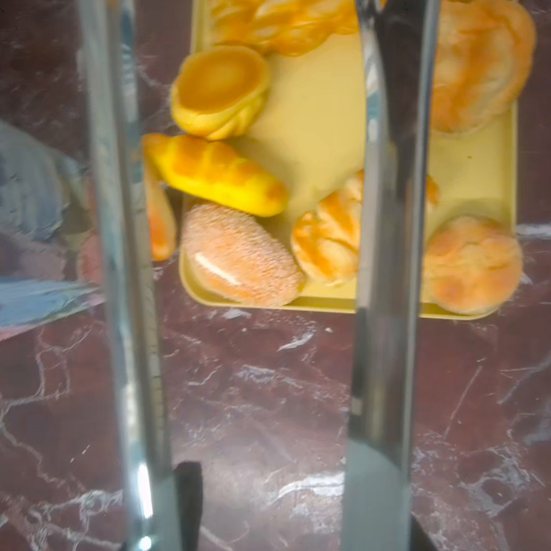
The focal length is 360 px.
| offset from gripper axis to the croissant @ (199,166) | left by 6.0 centimeters and up by 3.4 centimeters |
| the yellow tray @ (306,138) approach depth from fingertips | 27.3 centimeters |
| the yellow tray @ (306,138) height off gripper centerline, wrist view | up by 4.7 centimeters |
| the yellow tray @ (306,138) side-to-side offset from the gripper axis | right by 2.5 centimeters |
